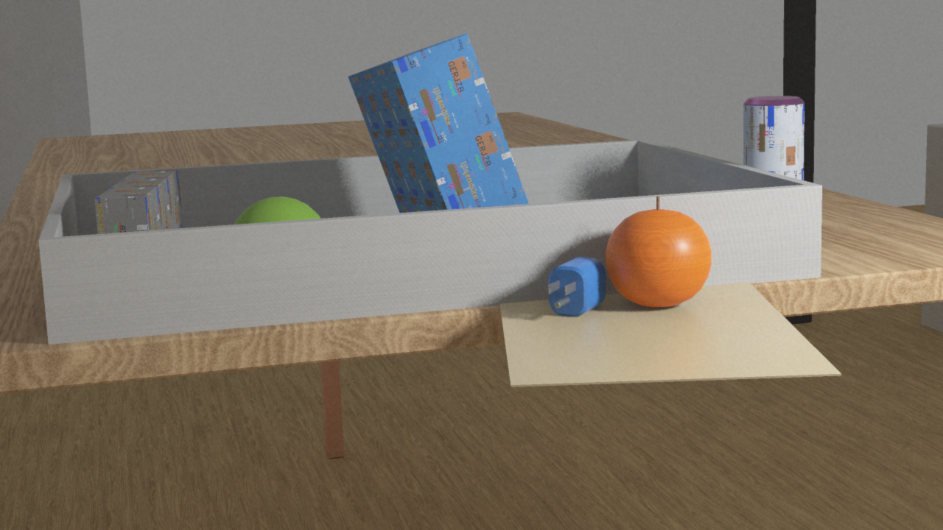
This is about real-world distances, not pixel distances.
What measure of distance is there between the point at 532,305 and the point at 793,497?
1933 millimetres

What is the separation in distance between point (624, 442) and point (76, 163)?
1.552 m

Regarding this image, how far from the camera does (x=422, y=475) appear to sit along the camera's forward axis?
3031mm

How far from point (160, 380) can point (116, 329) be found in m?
2.949

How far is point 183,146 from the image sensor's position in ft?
7.656

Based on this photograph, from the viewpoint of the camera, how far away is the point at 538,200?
57.66 inches

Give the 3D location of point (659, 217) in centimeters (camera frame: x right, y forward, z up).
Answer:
(13.7, 100.9, 3.4)

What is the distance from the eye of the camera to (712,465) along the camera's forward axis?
3035 millimetres

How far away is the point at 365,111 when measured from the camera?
1262 mm

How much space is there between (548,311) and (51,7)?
17.092 ft

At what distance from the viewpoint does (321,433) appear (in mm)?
3348

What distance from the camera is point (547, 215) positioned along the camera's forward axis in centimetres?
105.9

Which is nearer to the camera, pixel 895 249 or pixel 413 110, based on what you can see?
pixel 413 110

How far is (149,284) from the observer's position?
99.6cm

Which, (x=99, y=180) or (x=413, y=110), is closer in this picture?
(x=413, y=110)

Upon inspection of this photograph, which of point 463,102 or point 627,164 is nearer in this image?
point 463,102

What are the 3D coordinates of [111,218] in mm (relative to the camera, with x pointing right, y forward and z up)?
(-279, 1077, 36)
